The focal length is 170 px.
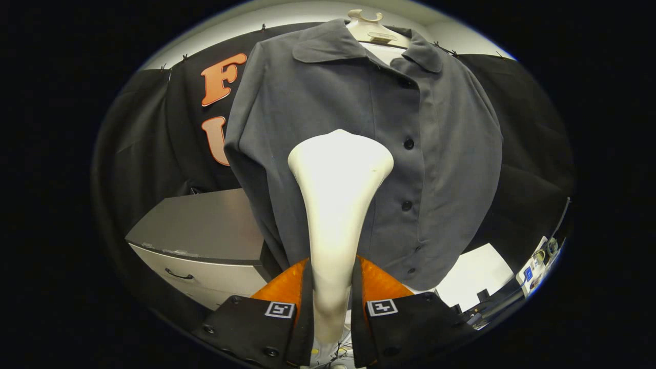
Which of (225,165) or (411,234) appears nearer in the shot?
(411,234)

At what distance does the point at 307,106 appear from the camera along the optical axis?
0.586 ft

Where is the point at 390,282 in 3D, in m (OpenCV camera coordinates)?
(0.038, 0.068, 0.089)

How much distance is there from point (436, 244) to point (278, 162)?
1.089 ft

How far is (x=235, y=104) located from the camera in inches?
5.78

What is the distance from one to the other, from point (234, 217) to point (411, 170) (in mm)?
378

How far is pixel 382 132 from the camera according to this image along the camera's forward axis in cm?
19.7

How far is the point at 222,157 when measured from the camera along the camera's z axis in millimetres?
837

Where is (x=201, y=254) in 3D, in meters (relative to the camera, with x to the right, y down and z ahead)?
(-0.247, 0.137, 0.223)

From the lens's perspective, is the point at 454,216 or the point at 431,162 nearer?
the point at 431,162

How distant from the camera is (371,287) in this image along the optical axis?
3.38 inches

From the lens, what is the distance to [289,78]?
0.162 meters

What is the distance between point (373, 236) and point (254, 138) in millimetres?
229

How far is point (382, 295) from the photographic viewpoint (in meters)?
0.075

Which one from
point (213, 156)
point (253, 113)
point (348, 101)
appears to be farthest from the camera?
point (213, 156)

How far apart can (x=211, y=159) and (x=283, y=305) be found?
3.634ft

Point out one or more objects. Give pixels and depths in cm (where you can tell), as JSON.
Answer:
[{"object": "dark grey buttoned shirt", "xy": [441, 133], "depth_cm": 20.4}, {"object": "white garment steamer", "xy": [335, 205], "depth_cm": 12.8}, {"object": "grey-topped cabinet", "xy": [205, 230], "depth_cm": 28.8}, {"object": "pale hanger", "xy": [369, 28]}]

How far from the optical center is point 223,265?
8.88 inches
